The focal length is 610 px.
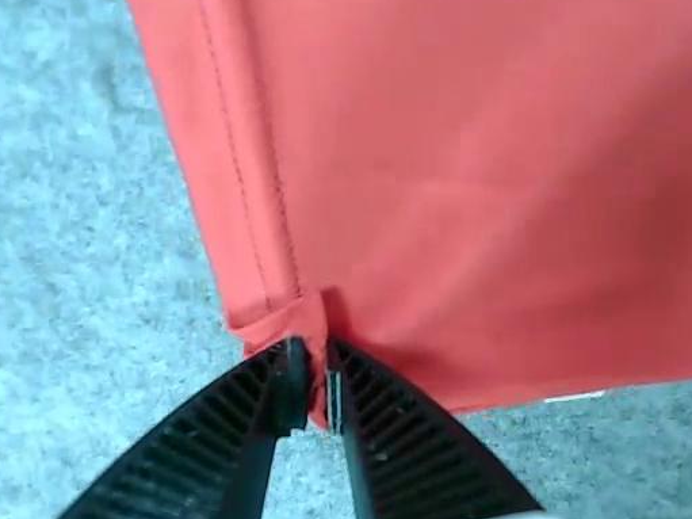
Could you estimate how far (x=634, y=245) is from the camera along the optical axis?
12.8 centimetres

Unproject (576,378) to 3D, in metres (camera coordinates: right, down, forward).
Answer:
(0.052, 0.027, 0.140)

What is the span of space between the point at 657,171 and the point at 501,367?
5.2 cm

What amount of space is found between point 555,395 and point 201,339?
83 mm

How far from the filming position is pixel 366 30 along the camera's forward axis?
0.357 ft

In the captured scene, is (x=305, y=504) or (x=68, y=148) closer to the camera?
(x=68, y=148)

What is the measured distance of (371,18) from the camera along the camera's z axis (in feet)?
0.353

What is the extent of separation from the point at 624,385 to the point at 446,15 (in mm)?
91

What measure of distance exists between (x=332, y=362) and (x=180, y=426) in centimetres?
3.4

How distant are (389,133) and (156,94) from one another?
0.045 meters

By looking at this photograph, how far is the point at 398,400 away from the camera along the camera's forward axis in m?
0.108

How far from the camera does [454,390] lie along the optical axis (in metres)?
0.143

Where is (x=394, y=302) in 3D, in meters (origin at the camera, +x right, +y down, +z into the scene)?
(0.011, 0.009, 0.134)

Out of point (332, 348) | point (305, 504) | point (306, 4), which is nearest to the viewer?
point (306, 4)

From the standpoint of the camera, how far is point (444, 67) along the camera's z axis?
112 millimetres

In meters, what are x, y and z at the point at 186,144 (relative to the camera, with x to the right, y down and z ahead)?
(-0.031, -0.023, 0.120)

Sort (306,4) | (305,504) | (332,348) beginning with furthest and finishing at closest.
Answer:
(305,504) → (332,348) → (306,4)

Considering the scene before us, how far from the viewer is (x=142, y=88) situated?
0.388ft

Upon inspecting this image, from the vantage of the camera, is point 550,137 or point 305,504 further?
point 305,504

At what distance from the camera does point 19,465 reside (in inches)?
6.41

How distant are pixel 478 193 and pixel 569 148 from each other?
0.061 feet

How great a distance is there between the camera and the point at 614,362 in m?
0.138
